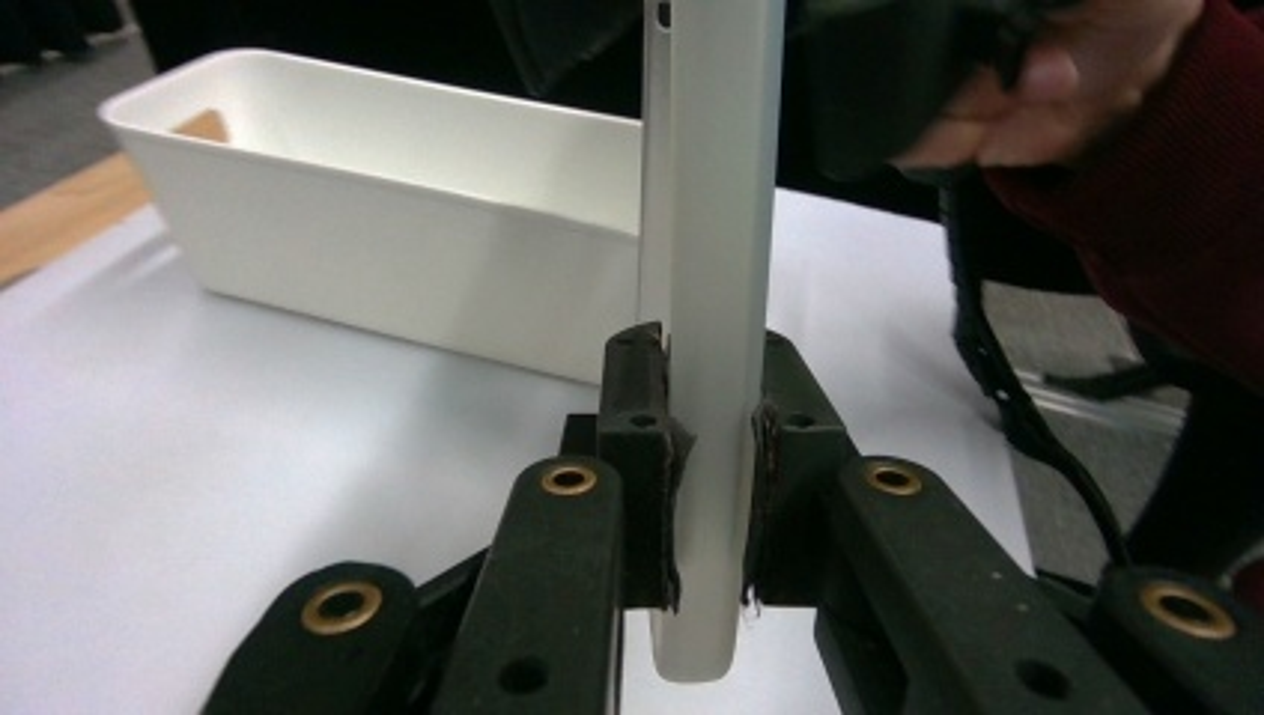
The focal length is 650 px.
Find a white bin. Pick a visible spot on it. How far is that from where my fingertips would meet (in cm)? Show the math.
Where the fingertips would meet: pixel (687, 401), depth ≈ 11.4 cm
White bin: pixel (400, 207), depth ≈ 26.0 cm
Forward = object depth - fingertip depth = 26.0 - 11.4 = 14.6 cm
Right of the fingertips ≈ -10.3 cm
Down from the fingertips ≈ -6.9 cm
Straight-line distance = √(forward² + right² + down²) = √(14.6² + (-10.3)² + (-6.9)²) = 19.2 cm
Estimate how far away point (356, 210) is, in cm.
26.7
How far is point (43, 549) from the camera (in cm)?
23.0
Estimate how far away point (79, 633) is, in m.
0.211
